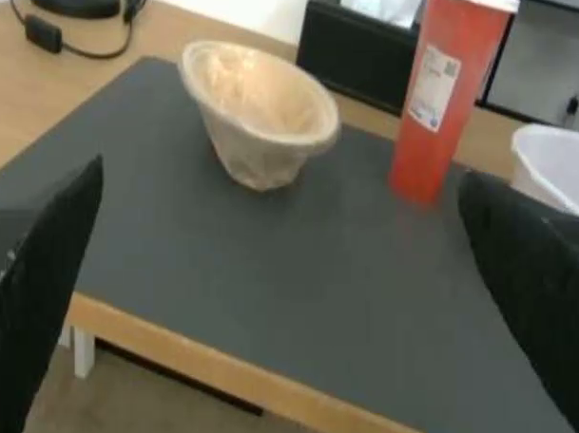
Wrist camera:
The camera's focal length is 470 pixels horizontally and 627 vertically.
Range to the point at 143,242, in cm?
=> 34.9 centimeters
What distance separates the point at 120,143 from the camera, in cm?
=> 44.4 centimeters
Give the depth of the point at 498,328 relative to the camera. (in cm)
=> 39.7 centimeters
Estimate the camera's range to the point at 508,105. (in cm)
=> 299.2 centimeters
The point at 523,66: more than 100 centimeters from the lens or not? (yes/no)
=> yes
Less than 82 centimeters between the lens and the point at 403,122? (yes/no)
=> yes
